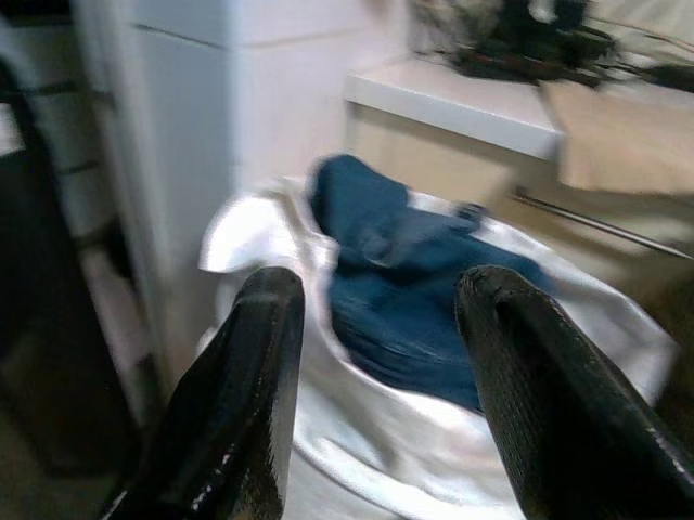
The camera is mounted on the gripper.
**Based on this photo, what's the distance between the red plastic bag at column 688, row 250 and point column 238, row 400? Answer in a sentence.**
I can't see the red plastic bag here.

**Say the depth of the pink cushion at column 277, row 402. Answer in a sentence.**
I can't find the pink cushion in this picture.

**camera distance: the white bag at column 324, row 432 less than point column 387, row 394? (Y/N)**
N

